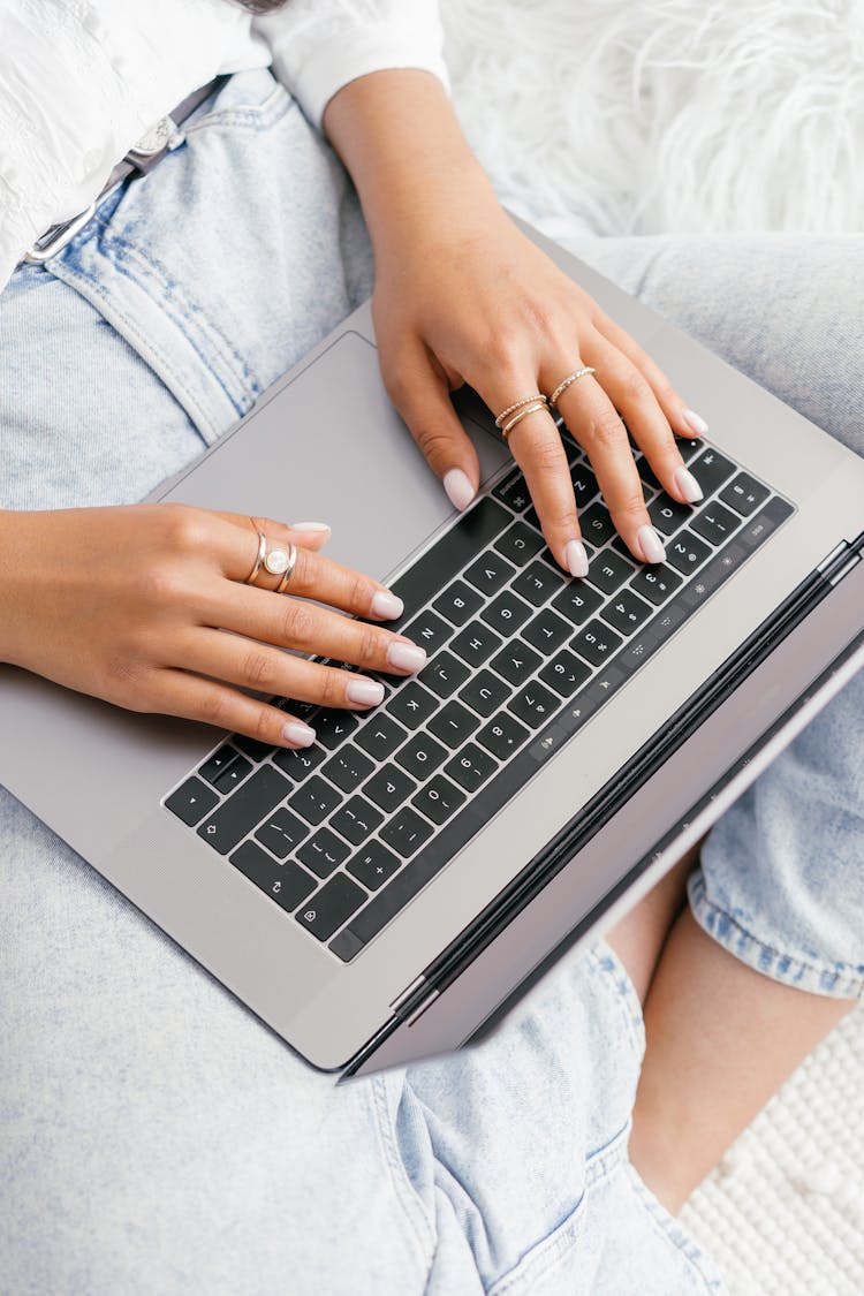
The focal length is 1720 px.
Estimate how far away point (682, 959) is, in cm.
92.2
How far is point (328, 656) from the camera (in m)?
0.723
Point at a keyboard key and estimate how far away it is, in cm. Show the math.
Location: (451, 553)
Opposite edges: (403, 600), (500, 506)
Size in pixels = √((500 - 403)² + (600 - 506)²) = 135 px
True size ≈ 5.9 cm
Depth = focal length × true size / size in pixels = 1720 × 5.9 / 135 = 75.2 cm
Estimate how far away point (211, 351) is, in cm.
82.2
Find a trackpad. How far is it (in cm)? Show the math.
Location: (334, 462)
Opposite edges: (218, 444), (490, 475)
Size in pixels = √((490 - 218)² + (475 - 444)²) = 274 px
True size ≈ 12.3 cm
Depth = focal length × true size / size in pixels = 1720 × 12.3 / 274 = 77.2 cm
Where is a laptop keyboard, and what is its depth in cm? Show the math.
Location: (470, 698)
Opposite edges: (252, 880), (735, 465)
Size in pixels = √((735 - 252)² + (880 - 465)²) = 637 px
True size ≈ 26.7 cm
Depth = focal length × true size / size in pixels = 1720 × 26.7 / 637 = 72.1 cm
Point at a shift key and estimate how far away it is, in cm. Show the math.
Location: (245, 809)
Opposite edges: (207, 843), (281, 775)
Size in pixels = √((281 - 207)² + (843 - 775)²) = 100 px
True size ≈ 4.2 cm
Depth = focal length × true size / size in pixels = 1720 × 4.2 / 100 = 72.2 cm
